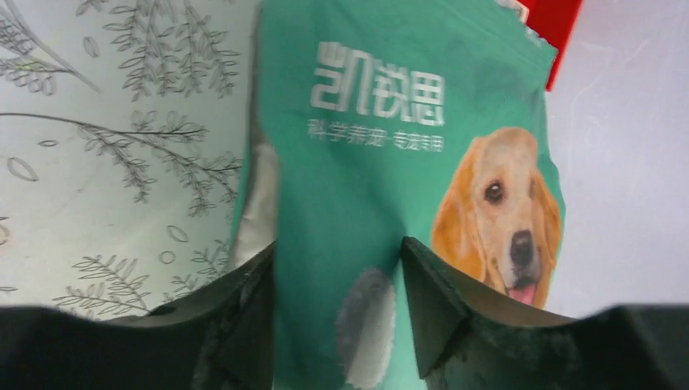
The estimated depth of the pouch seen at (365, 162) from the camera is 0.128 metres.
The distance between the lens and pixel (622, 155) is 0.309 metres.
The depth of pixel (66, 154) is 0.116 metres.
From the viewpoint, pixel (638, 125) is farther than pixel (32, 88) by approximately 0.176 metres.
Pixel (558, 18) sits 0.242 metres from the camera.
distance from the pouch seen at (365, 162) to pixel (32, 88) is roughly 0.106 metres
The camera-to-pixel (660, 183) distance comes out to 0.302 metres.
